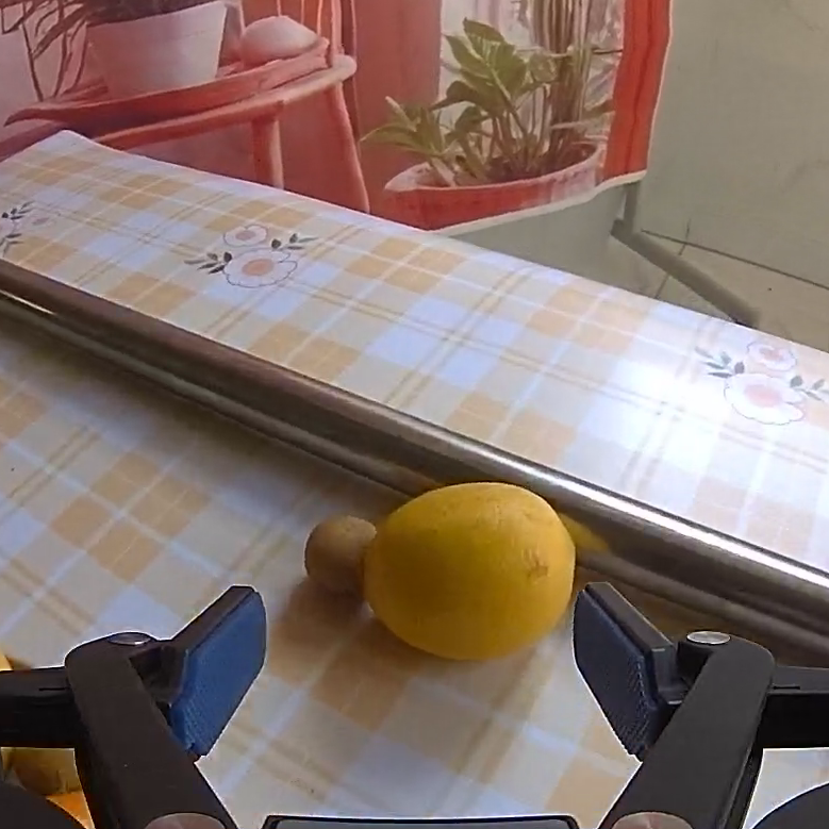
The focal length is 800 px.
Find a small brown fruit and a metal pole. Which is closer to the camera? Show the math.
Small brown fruit: at (341, 551), depth ~ 25.4 cm
Metal pole: at (238, 377), depth ~ 31.6 cm
Depths: 25.4 < 31.6
Answer: small brown fruit
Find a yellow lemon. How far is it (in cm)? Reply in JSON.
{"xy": [470, 570], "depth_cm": 22.0}
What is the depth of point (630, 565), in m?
0.26
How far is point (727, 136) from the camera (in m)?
1.19
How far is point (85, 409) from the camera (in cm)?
34.1
